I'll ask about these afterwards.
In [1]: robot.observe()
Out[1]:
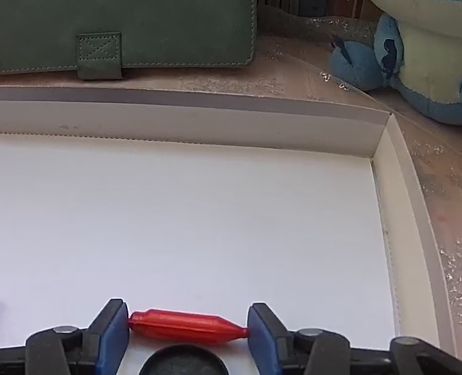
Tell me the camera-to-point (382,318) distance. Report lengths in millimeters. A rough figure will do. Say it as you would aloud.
one hundred seventy-eight millimetres

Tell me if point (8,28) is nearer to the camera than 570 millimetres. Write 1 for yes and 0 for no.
1

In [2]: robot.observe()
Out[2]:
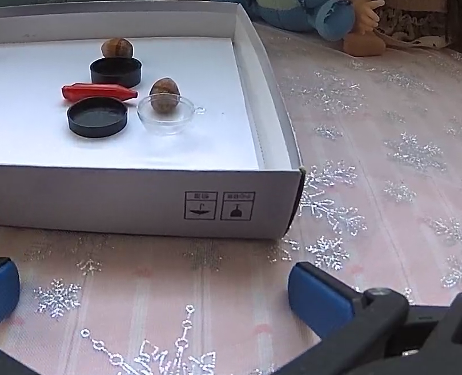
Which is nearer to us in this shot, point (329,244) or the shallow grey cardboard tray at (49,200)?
the shallow grey cardboard tray at (49,200)

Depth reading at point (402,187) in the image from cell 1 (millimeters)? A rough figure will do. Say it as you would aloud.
two hundred two millimetres

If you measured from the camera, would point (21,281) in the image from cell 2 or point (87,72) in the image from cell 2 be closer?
point (21,281) in the image from cell 2

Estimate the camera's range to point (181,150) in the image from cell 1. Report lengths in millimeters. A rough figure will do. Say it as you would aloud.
two hundred forty-two millimetres

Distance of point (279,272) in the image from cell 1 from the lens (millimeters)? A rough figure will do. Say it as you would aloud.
one hundred ninety-three millimetres

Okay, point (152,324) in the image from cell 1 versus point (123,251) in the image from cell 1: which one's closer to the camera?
point (152,324) in the image from cell 1

